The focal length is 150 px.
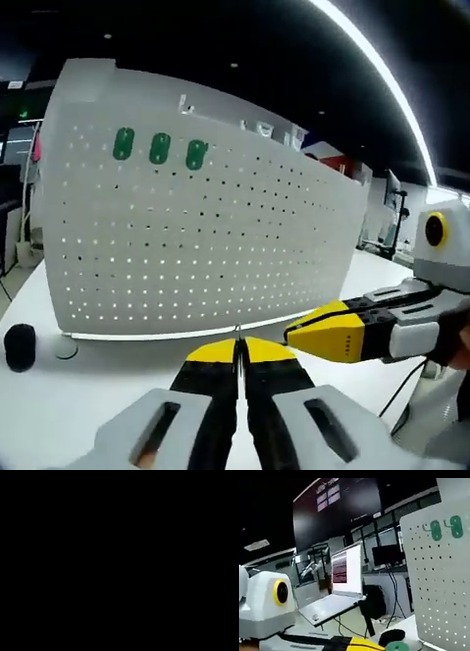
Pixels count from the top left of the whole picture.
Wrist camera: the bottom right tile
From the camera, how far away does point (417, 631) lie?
0.398 metres

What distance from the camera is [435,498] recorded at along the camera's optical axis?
315.6 centimetres

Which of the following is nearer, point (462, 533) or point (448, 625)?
point (462, 533)

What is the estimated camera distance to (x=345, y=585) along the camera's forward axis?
0.783 meters

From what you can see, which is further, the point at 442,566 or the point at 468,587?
the point at 442,566

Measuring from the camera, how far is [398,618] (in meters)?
2.206

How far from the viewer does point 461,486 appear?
200.9 cm

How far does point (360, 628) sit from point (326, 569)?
2.481 m

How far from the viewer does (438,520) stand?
0.277 meters

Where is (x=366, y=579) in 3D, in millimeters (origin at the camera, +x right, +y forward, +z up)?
(226, 2967, -295)

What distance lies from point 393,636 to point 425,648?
0.408ft

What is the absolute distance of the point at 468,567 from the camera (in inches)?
9.01

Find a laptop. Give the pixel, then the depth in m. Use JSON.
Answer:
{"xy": [346, 573], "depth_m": 0.778}

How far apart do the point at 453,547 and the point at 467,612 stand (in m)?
0.140

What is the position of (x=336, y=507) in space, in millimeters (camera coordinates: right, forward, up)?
(-93, 654, 251)

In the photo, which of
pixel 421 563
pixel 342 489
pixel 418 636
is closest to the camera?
pixel 421 563

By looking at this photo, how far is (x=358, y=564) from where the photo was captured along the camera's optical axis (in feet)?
2.245

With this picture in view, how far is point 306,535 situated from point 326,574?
11.927 feet
